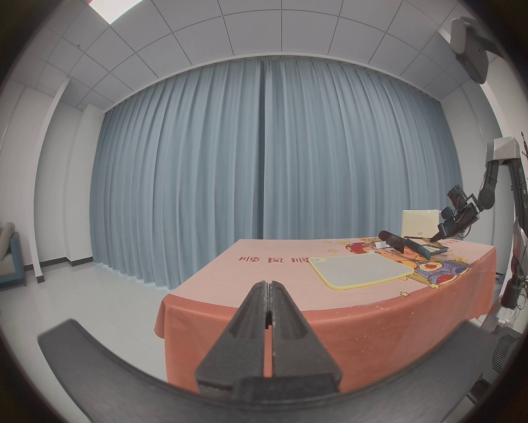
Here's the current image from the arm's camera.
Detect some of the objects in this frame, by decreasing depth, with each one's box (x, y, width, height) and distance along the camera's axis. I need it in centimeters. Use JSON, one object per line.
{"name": "blue curtain", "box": [90, 58, 173, 231], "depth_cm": 134.4}
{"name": "white cutting board", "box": [309, 253, 105, 37], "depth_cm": 31.0}

